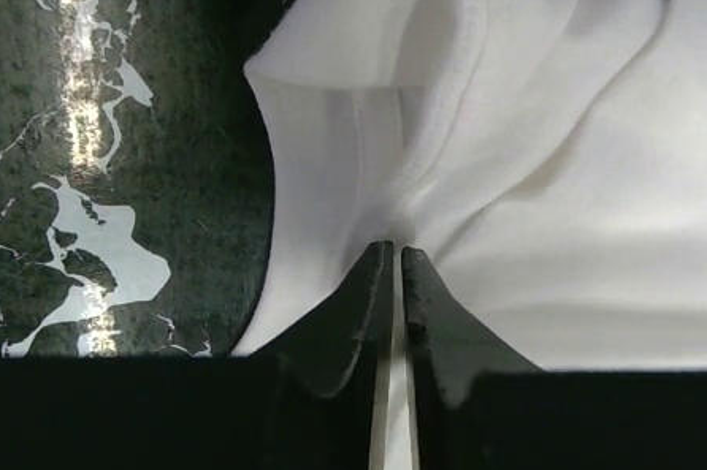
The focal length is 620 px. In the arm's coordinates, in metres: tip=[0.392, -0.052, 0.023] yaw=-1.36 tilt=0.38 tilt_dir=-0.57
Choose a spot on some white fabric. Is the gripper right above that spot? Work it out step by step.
White fabric: at (644, 181)
Going straight down, the gripper lands at: (386, 232)
Error right in the picture ≈ 0.063 m
Error up in the picture ≈ 0.013 m
Picture right, in the arm's axes = (cos(yaw), sin(yaw)) = (cos(-1.36), sin(-1.36)) = (0.209, -0.978)
Picture up, in the arm's axes = (-sin(yaw), cos(yaw)) = (0.978, 0.209)
Move = error right × picture right + error up × picture up = 0.063 × (0.209, -0.978) + 0.013 × (0.978, 0.209) = (0.026, -0.059) m
Target = tip + move = (0.392, -0.052) + (0.026, -0.059) = (0.418, -0.111) m
Distance to move = √(0.026² + (-0.059)²) = 0.064 m
Lined up (within 0.02 m)? 0.064 ≥ 0.02, so no
